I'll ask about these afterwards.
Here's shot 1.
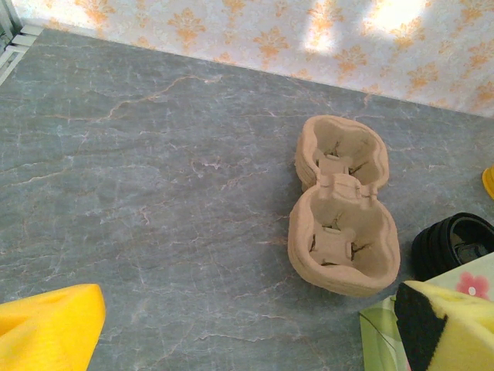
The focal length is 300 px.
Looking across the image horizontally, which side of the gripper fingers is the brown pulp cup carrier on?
Right
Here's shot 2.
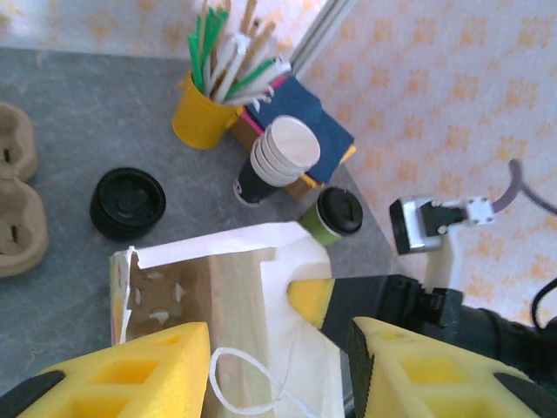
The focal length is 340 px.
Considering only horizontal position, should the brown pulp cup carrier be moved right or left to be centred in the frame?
Right
